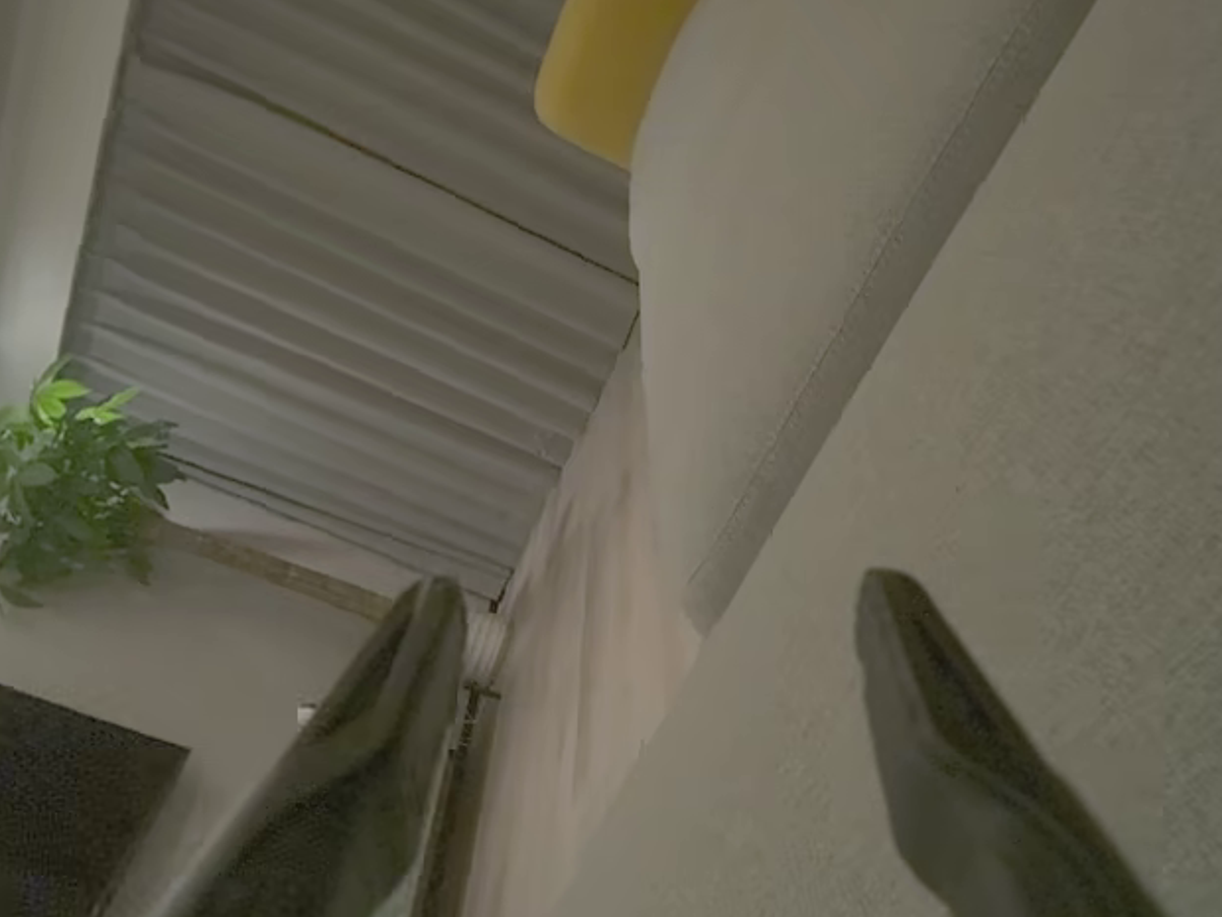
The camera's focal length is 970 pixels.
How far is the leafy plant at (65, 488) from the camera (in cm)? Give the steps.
Real size ~ 74.8 cm
Endpoints: (29, 606), (92, 401)
Size in pixels = sqrt((92 - 29)**2 + (606 - 401)**2) = 214 px
Distance = focal length * real size / size in pixels = 970 * 74.8 / 214 = 339.0 cm
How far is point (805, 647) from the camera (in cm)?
35.9
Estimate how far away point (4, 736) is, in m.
2.717
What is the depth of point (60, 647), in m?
3.172
